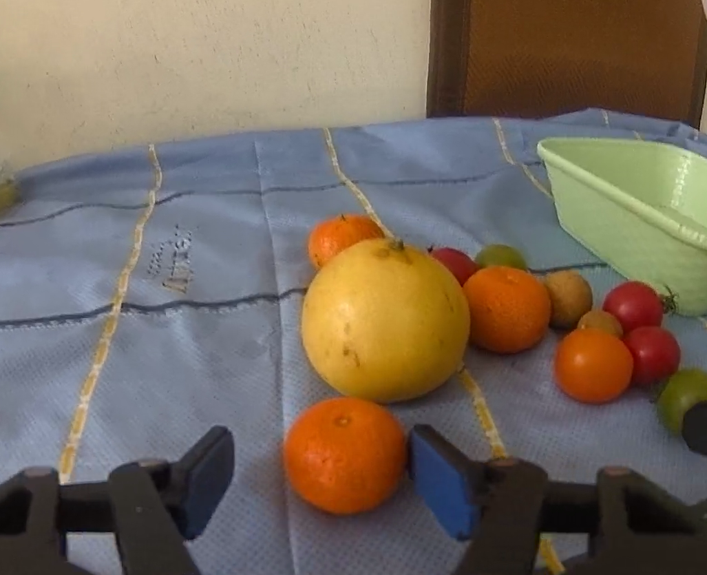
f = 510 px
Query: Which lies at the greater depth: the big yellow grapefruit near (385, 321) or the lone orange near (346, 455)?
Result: the big yellow grapefruit
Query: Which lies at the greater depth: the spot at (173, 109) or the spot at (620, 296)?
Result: the spot at (173, 109)
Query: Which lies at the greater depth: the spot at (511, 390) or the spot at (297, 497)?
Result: the spot at (511, 390)
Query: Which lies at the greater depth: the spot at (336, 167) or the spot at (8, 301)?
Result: the spot at (336, 167)
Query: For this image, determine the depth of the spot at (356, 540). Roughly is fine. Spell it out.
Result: fourteen centimetres
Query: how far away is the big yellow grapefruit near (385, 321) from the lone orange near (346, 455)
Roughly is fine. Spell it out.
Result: five centimetres
